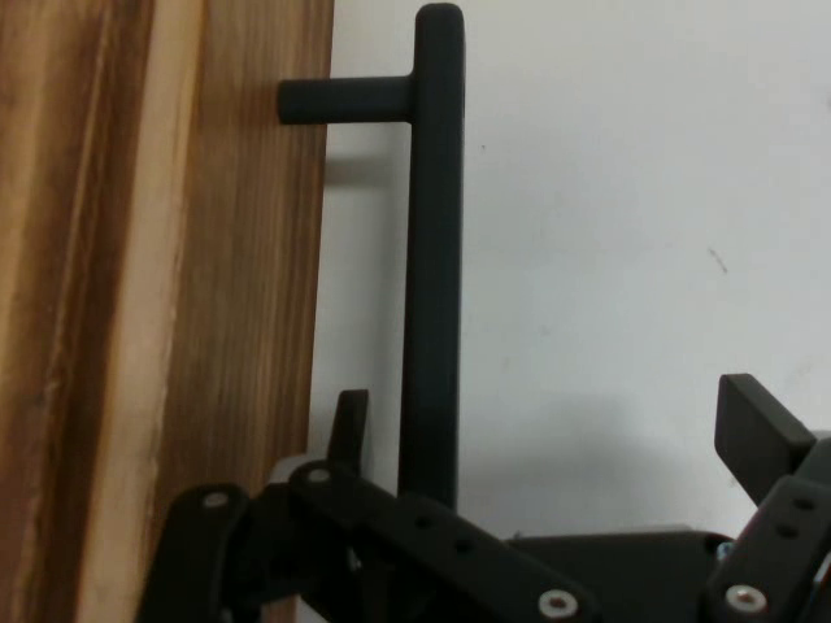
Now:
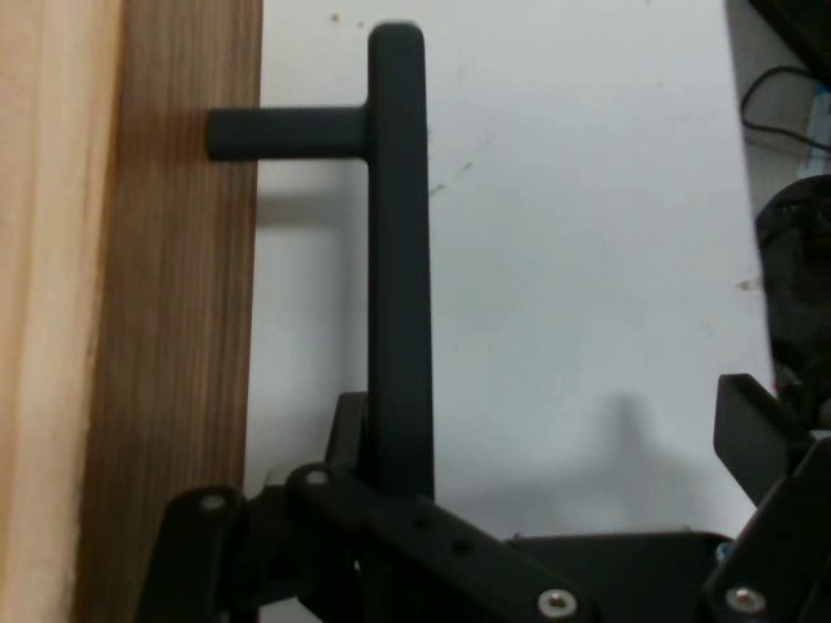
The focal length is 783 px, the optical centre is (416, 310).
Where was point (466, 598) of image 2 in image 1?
on the gripper
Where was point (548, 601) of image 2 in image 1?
on the gripper
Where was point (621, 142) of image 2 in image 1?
out of view
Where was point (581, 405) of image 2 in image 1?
out of view
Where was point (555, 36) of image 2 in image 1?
out of view
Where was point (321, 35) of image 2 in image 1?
out of view
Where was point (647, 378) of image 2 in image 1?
out of view
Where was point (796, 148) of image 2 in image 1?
out of view
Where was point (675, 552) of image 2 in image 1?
on the gripper
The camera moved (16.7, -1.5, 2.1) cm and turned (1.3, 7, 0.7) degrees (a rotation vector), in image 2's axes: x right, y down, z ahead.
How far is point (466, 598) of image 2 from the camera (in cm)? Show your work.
Same point in image 1: it moves with the camera, so can't triangulate
Depth by eye ~ 9.8 cm
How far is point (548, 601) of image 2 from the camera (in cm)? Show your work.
Same point in image 1: it moves with the camera, so can't triangulate
Depth by eye ~ 9.6 cm
